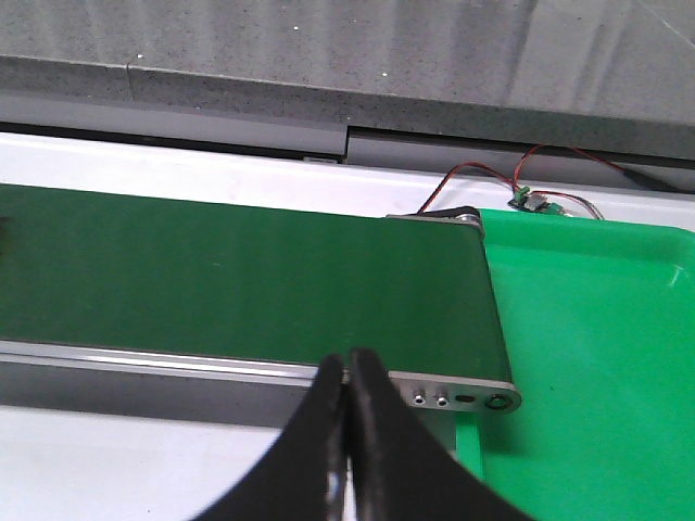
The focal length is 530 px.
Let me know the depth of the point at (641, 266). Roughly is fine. 49cm
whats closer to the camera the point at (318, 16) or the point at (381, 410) The point at (381, 410)
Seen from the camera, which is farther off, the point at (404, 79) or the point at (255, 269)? The point at (404, 79)
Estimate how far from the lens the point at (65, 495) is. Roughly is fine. 31cm
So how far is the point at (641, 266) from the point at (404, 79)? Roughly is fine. 29cm
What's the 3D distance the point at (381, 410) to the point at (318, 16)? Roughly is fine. 68cm
